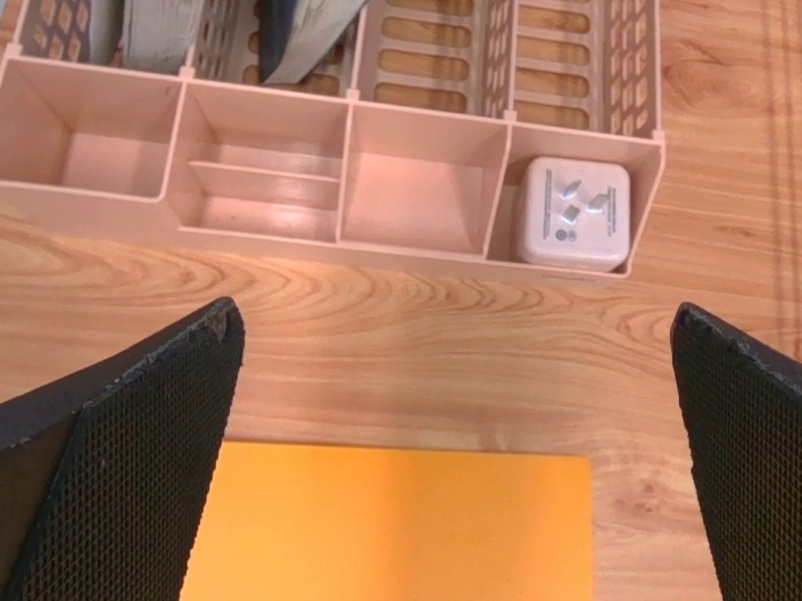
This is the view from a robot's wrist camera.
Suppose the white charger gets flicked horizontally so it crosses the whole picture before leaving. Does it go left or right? Left
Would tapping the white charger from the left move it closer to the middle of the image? No
